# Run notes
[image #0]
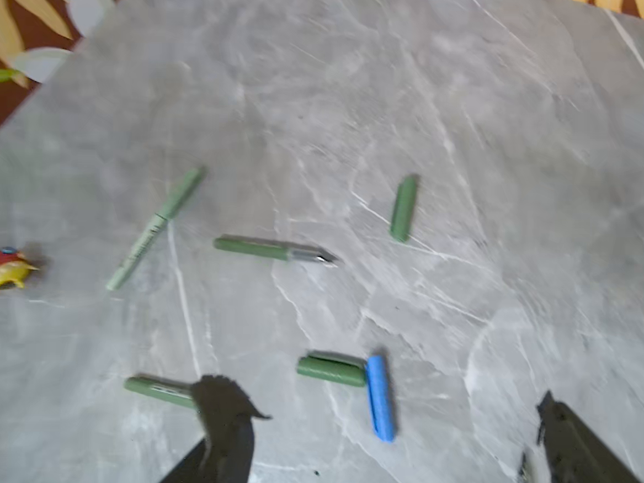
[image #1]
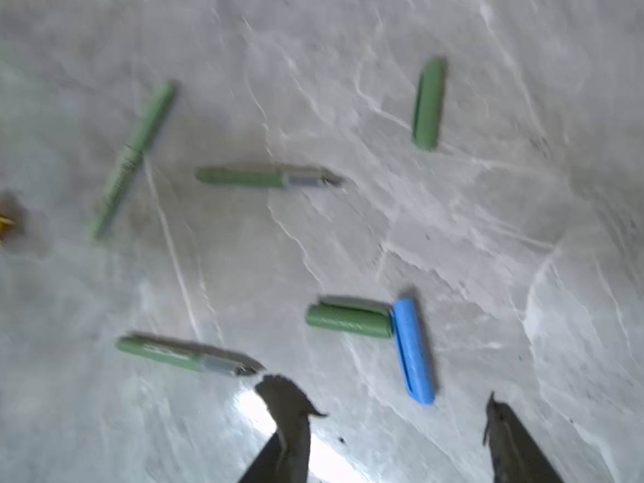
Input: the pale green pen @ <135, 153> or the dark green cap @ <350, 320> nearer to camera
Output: The dark green cap.
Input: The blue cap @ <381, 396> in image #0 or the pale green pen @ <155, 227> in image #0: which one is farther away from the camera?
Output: The pale green pen.
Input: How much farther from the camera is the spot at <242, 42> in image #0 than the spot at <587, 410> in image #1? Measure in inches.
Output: 11.6 in.
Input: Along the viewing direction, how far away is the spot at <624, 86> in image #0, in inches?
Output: Approximately 11.6 in.
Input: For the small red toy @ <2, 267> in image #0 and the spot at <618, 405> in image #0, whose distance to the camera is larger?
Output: The small red toy @ <2, 267> in image #0.
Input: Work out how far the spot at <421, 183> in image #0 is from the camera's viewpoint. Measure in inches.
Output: Approximately 13.4 in.
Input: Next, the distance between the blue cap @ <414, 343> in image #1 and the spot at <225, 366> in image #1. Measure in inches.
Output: Approximately 5.3 in.
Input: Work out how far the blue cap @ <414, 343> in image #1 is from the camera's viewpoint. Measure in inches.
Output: Approximately 8.6 in.
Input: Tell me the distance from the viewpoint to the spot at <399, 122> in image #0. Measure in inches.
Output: Approximately 14.4 in.
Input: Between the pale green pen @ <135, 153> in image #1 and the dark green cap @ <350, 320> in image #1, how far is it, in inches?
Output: Approximately 9.3 in.
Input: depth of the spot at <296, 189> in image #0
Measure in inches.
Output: Approximately 15.2 in.
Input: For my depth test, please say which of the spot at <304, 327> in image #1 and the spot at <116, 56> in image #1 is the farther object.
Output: The spot at <116, 56> in image #1.
